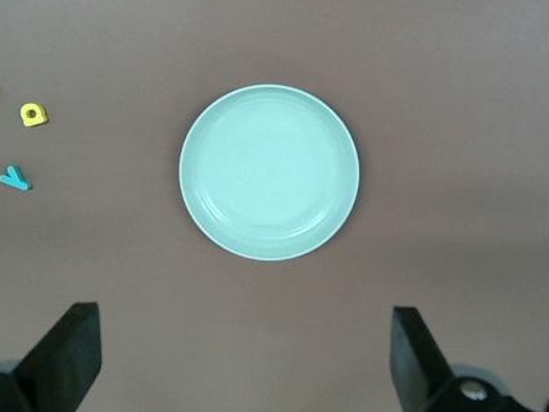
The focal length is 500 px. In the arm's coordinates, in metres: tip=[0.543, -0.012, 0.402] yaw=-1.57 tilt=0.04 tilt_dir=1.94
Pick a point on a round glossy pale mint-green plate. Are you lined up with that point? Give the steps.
Round glossy pale mint-green plate: at (270, 163)
Going straight down, the gripper lands at: (282, 143)
Gap right in the image ≈ -0.015 m
Gap up in the image ≈ -0.023 m
Image right, in the arm's axes = (cos(yaw), sin(yaw)) = (cos(-1.57), sin(-1.57)) = (0.001, -1.000)
Image up, in the arm's axes = (-sin(yaw), cos(yaw)) = (1.000, 0.001)
Move = gap right × image right + gap up × image up = -0.015 × (0.001, -1.000) + (-0.023) × (1.000, 0.001) = (-0.023, 0.015) m
New position = tip + move = (0.543, -0.012) + (-0.023, 0.015) = (0.520, 0.003) m
Length of the move = √((-0.023)² + 0.015²) = 0.027 m
Lined up (within 0.02 m)? 0.027 ≥ 0.02, so no
